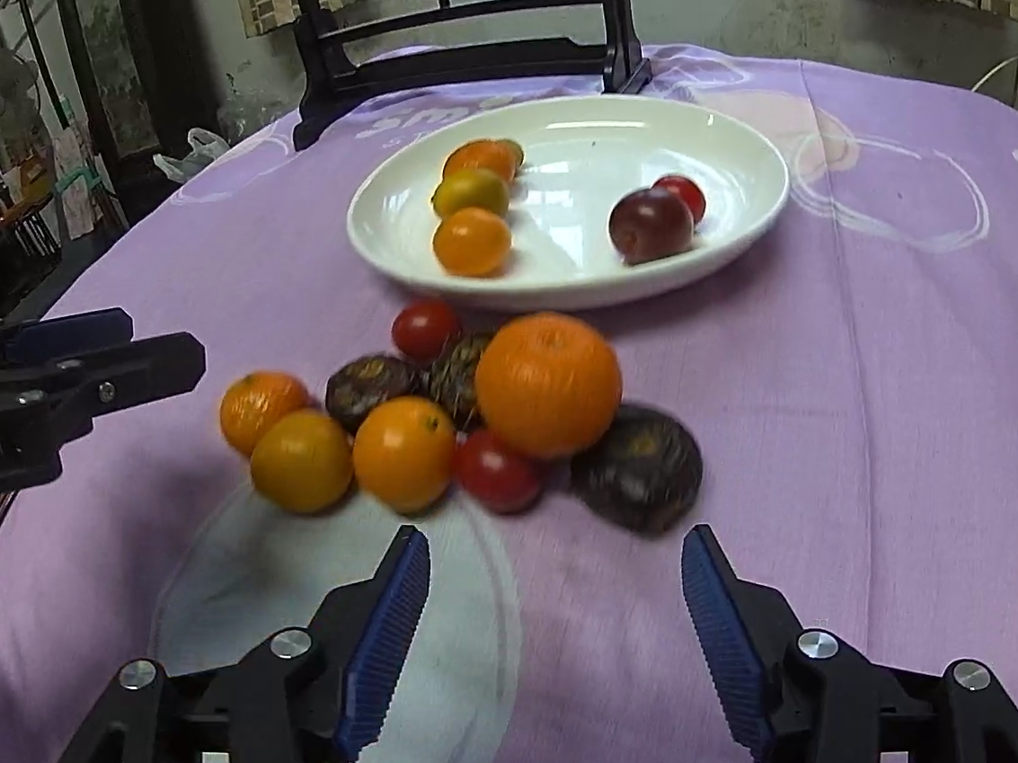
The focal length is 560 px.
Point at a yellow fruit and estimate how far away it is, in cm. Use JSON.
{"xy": [302, 467], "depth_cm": 18.4}
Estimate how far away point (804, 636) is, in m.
0.075
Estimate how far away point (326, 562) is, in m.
0.185
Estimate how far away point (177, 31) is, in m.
1.020
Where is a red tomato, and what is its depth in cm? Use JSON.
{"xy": [491, 472], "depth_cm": 17.7}
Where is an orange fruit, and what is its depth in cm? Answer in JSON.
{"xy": [546, 378], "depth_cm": 16.0}
